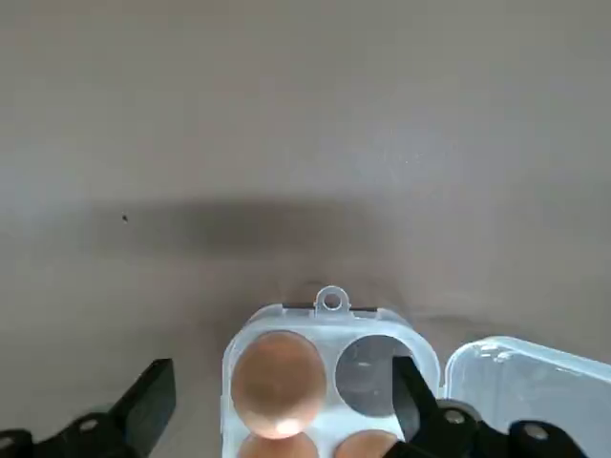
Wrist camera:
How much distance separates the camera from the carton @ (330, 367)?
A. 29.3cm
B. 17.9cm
B.
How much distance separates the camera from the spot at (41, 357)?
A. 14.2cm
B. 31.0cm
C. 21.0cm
C.
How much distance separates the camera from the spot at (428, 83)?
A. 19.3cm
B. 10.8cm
A.
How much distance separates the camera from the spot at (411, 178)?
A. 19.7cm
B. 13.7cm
A.
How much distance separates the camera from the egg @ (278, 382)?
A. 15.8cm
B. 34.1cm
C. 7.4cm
A.
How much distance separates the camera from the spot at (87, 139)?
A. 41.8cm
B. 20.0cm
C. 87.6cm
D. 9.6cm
B.
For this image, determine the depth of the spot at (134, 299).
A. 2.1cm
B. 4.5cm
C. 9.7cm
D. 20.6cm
D.
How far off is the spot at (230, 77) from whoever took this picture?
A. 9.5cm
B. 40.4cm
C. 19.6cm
C.
